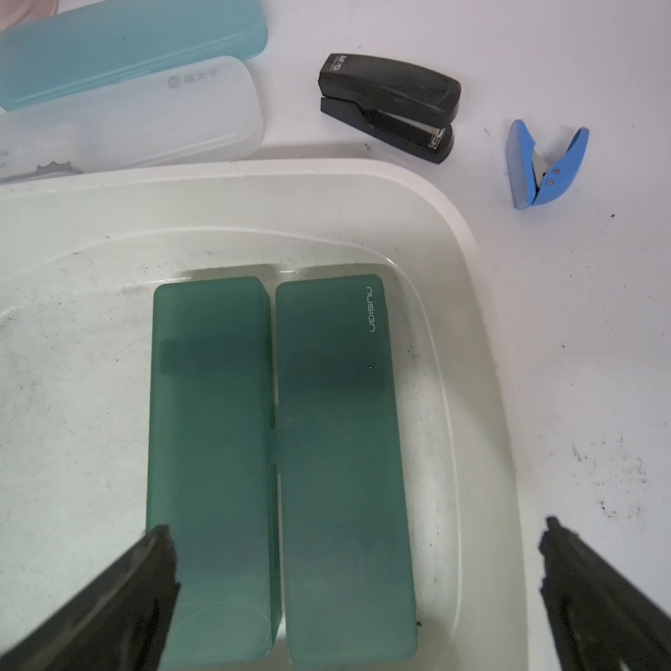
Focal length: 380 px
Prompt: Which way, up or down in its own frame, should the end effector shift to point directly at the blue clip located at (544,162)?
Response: Up.

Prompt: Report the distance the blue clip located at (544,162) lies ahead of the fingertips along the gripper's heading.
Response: 22.5 cm.

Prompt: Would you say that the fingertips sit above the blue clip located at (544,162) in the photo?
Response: No.

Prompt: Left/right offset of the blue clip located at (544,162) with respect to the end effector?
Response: 13.4 cm to the right.

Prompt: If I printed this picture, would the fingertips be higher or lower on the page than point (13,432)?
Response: Lower.

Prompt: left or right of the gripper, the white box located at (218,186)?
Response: Left.

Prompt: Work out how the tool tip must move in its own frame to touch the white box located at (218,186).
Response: 7.4 cm to the left, 6.3 cm up, 15.5 cm forward.

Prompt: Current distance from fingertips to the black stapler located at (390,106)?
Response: 26.0 cm.

